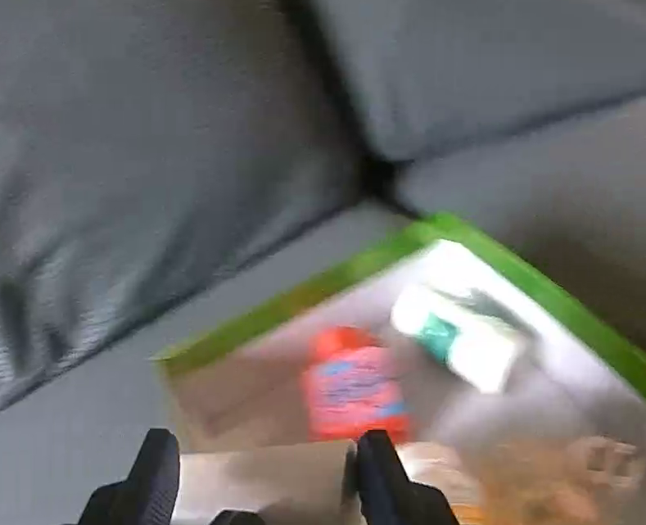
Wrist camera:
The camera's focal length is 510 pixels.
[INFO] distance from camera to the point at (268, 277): 43cm.
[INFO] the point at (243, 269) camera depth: 45cm.
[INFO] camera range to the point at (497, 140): 53cm.
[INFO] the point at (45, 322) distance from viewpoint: 39cm.
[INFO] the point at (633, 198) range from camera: 39cm.
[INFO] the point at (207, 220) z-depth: 41cm.
